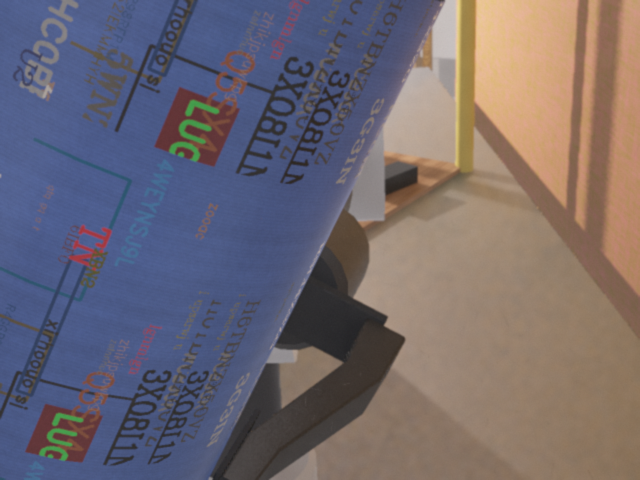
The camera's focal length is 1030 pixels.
(1) Can you tell how far the spot at pixel (405, 189) is from the camera? (Unit: cm) Just the number.
Solution: 107.5
(2) Can you tell how far the spot at pixel (446, 39) is from the camera? (Unit: cm) Just the number.
Solution: 285.8
(3) Can you tell how far the spot at pixel (147, 420) is from the camera? (Unit: cm) Just the number.
Solution: 17.3
(4) Can you tell how far the spot at pixel (466, 43) is from the camera? (Unit: cm) Just the number.
Solution: 107.4
(5) Can you tell how far the spot at pixel (208, 449) is from the camera? (Unit: cm) Just the number.
Solution: 19.3
(6) Can you tell how far the spot at pixel (439, 139) is from the camera? (Unit: cm) Just the number.
Solution: 124.3
